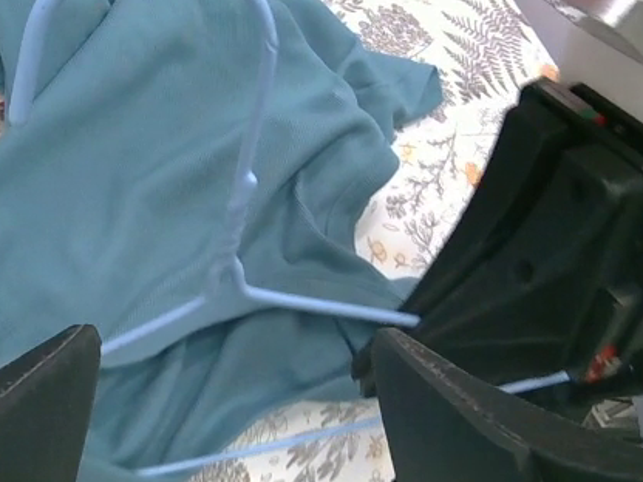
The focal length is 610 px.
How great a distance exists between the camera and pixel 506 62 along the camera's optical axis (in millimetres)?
578

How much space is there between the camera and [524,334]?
0.232 m

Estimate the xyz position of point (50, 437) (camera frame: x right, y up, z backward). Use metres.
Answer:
(-0.051, -0.037, -0.108)

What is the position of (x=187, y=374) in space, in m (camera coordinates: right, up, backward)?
(-0.070, -0.070, -0.310)

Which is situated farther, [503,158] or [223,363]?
[223,363]

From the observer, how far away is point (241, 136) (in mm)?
341

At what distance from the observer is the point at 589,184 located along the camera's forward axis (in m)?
0.194

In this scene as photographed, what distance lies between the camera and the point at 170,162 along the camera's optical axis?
325mm

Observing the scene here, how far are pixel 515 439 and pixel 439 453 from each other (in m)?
0.025

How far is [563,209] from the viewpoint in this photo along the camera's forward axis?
0.202 m

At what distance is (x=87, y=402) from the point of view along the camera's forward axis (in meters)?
0.134

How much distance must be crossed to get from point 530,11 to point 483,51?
13.7 centimetres

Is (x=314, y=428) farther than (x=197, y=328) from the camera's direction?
Yes

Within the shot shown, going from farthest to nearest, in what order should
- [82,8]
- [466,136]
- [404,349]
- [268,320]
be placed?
[466,136] > [268,320] > [82,8] > [404,349]

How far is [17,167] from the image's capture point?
268 millimetres

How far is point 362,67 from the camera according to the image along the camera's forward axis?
407 millimetres

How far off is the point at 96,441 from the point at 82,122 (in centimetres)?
15.7

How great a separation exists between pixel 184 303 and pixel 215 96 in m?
0.130

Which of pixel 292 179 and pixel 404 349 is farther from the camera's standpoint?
pixel 292 179

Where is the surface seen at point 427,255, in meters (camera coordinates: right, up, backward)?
(0.074, -0.011, -0.445)

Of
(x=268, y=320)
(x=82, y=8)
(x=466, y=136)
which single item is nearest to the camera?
(x=82, y=8)

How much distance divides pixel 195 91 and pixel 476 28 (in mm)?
319
